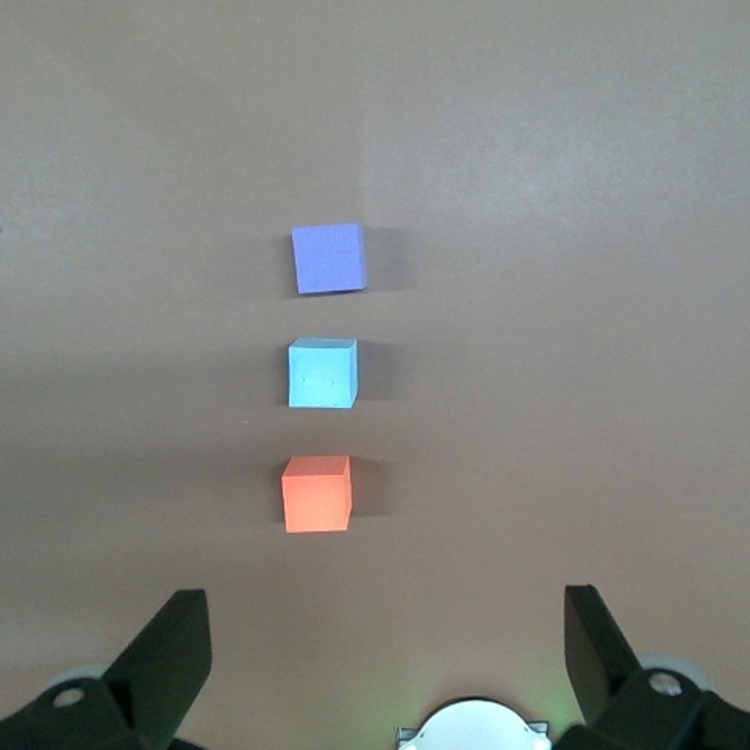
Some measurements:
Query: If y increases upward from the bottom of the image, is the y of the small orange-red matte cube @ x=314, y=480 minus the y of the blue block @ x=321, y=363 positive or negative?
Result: negative
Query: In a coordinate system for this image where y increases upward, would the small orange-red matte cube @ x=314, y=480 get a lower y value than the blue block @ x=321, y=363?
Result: yes
